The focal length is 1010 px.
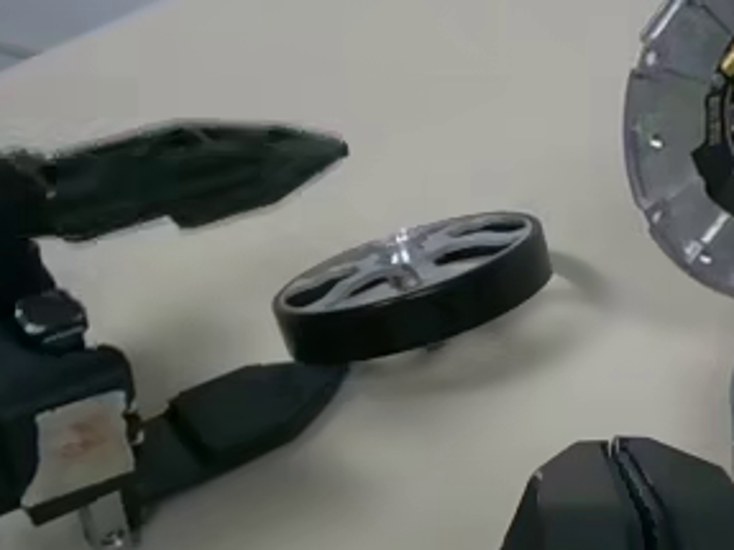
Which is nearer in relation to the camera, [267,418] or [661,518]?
[661,518]

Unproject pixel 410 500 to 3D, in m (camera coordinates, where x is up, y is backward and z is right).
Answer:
(-0.058, -0.257, 0.011)

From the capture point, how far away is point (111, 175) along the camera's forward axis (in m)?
0.228

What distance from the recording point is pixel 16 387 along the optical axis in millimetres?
211

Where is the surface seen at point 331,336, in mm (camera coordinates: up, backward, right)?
(-16, -272, -9)

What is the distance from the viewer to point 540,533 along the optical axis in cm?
7.2

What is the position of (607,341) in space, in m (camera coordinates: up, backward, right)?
(-0.019, -0.288, 0.069)

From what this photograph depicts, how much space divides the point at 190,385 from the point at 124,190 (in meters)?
0.113

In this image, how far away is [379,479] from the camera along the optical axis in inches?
10.48

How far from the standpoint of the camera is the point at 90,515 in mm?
260

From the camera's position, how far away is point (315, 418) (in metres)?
0.294

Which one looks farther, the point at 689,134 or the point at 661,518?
the point at 689,134

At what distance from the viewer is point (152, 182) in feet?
0.755

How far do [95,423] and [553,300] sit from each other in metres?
0.147

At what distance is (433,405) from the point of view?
28.6 centimetres

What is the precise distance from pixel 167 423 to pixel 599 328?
0.126m

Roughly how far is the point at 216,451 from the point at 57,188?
87mm

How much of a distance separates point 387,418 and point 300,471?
0.029 metres

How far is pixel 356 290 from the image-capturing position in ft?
0.946

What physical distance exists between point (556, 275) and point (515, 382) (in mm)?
52

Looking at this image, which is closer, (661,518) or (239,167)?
(661,518)
